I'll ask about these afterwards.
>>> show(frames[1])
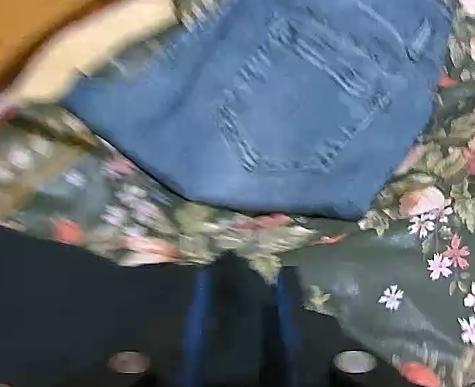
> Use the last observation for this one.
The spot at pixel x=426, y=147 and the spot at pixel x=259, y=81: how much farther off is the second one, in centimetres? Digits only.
5.9
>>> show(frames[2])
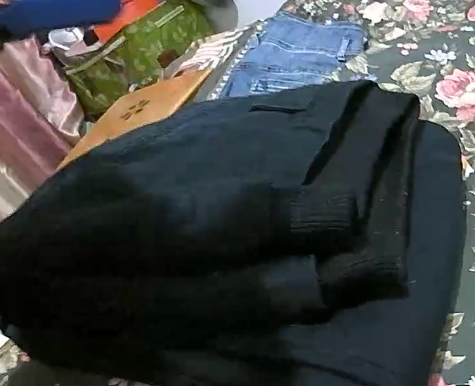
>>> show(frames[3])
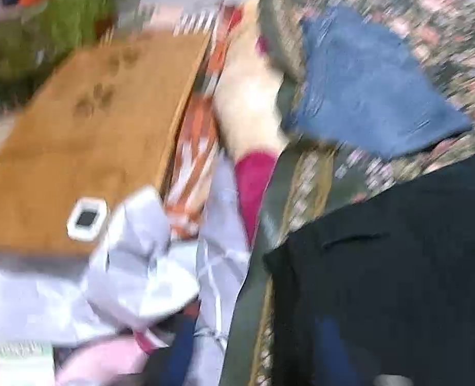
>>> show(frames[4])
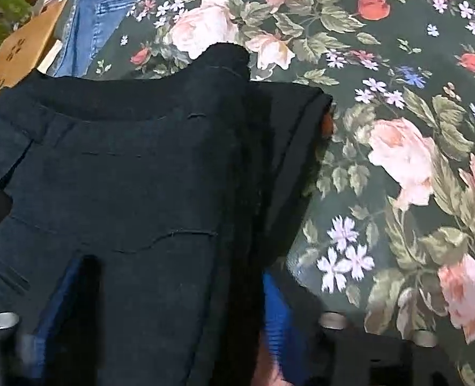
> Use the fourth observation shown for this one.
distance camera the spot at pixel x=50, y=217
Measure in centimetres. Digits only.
13.3
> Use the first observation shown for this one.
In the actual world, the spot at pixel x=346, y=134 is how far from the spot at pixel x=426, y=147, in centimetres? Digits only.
6.6
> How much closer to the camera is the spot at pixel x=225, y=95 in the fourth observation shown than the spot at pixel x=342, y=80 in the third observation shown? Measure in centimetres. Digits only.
27.9
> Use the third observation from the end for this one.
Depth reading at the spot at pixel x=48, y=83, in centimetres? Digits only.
177.1
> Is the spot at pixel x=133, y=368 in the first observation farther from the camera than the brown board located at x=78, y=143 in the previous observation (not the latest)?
No
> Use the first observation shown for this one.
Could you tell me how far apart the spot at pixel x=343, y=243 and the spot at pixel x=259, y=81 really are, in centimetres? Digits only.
18.8
